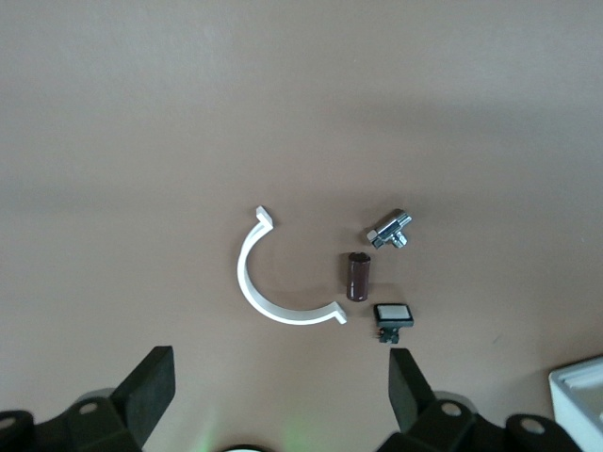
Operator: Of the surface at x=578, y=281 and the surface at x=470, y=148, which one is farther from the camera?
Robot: The surface at x=578, y=281.
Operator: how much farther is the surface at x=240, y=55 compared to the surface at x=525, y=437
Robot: Around 30.6 cm.
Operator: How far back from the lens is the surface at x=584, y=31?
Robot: Around 39.5 cm.
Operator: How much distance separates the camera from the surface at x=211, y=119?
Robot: Around 42.3 cm.
